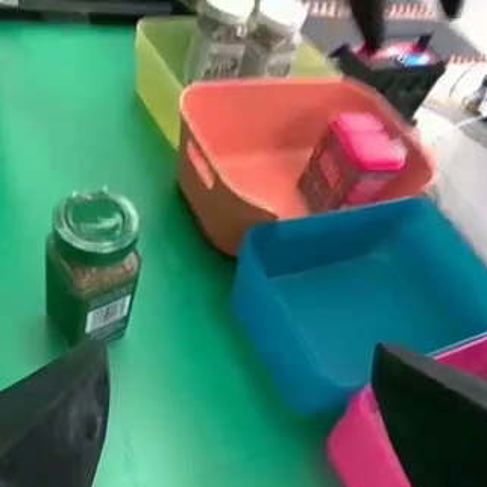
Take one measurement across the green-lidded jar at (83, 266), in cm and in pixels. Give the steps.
True size ≈ 5.3 cm
Endpoints: (47, 268), (139, 265)
Apparent size = √((139 − 47)² + (268 − 265)²) = 92 px
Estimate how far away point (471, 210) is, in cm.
200.7
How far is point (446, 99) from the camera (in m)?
2.608
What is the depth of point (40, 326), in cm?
32.9
